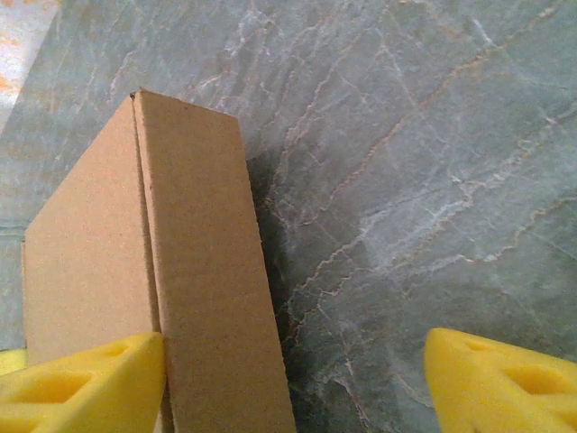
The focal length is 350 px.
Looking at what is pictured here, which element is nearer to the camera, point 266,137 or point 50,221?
point 266,137

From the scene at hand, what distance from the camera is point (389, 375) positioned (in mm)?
113

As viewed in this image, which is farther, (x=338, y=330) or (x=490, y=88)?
(x=338, y=330)

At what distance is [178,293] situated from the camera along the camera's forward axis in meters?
0.097

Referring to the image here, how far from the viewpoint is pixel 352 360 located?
12.2 centimetres

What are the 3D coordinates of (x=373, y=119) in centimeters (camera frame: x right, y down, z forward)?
(2.8, -3.2, 12.0)

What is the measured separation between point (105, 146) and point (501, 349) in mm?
133

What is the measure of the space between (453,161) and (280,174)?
0.222 feet

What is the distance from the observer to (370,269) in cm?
11.9

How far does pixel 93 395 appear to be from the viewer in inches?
2.48

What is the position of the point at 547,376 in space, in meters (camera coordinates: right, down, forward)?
(0.051, 0.033, 0.070)

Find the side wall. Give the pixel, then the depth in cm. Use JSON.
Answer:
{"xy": [203, 271], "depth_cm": 10.4}

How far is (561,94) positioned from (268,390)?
0.114 m

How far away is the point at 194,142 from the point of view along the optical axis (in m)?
0.114

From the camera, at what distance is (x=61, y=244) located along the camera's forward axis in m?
0.164

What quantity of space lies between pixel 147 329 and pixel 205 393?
2.3 centimetres

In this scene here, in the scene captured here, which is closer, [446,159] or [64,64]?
[446,159]

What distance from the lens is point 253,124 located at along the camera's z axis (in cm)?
15.8
